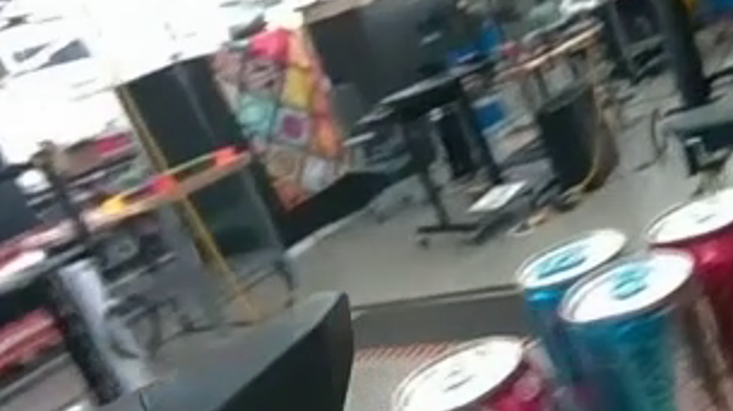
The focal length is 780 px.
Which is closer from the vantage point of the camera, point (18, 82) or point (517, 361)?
point (517, 361)

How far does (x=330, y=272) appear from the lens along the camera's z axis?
496.8 centimetres

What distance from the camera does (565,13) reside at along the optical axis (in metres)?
5.026

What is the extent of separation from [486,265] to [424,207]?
4.722 ft

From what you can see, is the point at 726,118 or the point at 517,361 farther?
the point at 726,118

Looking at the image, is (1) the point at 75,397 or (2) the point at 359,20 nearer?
(1) the point at 75,397

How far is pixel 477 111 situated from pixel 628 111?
1.132 m

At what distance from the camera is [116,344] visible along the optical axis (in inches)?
134.80

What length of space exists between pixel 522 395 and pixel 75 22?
5069 millimetres

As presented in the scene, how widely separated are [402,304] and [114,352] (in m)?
1.268

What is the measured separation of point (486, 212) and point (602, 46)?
1.489 metres

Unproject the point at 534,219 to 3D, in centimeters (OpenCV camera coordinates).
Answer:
(92.9, 8.0, 421.2)

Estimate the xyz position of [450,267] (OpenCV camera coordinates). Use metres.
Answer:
(0.450, 0.326, 4.079)

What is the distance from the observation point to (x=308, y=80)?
215.81 inches

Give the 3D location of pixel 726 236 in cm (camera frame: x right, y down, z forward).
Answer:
(15.7, 1.4, 31.8)

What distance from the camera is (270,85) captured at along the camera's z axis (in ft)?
17.971

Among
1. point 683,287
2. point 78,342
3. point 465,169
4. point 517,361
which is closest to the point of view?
point 683,287

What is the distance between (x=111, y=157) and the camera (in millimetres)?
4931

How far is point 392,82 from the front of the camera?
169.97 inches

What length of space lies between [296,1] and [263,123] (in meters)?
0.851

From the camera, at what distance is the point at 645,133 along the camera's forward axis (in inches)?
189.54

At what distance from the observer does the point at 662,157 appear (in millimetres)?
4223

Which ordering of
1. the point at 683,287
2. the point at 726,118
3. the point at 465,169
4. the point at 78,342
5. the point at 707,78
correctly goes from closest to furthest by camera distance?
the point at 683,287, the point at 726,118, the point at 707,78, the point at 78,342, the point at 465,169
